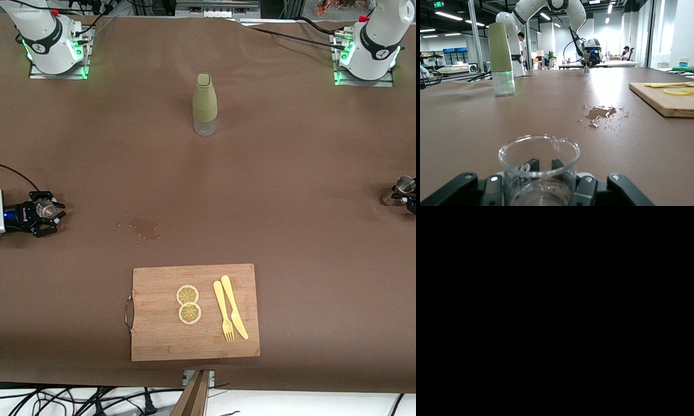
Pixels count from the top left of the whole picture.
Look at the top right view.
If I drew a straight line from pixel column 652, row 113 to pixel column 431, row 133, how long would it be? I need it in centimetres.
Around 42.0 centimetres.

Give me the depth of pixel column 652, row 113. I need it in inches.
Pixel column 652, row 113 sits about 13.4 inches away.

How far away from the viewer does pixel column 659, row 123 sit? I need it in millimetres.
It's about 287 millimetres away.

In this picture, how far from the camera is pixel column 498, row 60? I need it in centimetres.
Maybe 53.7 centimetres.

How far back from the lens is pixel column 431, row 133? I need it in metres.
Somewhere near 0.287 metres.

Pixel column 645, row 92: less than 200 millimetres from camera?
Nope.

